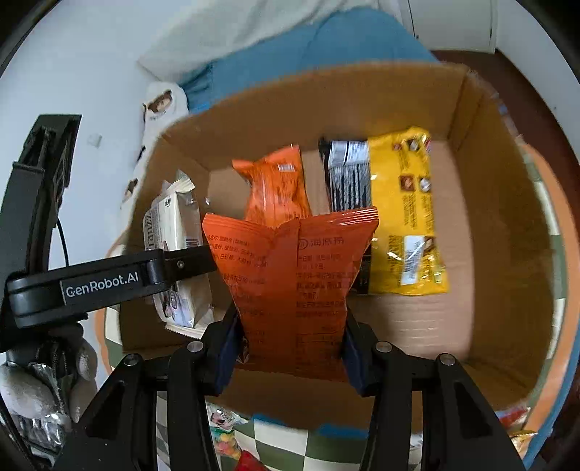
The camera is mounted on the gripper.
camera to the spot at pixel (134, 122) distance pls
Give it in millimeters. ~994 mm
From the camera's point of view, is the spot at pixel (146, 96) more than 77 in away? no
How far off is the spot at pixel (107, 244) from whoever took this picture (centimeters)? ~83.6 cm
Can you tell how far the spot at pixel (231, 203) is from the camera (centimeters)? ~28.0 cm
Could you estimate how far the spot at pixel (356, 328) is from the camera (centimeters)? ~8.9 cm
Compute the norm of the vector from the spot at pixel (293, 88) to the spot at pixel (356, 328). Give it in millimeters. ~216 mm
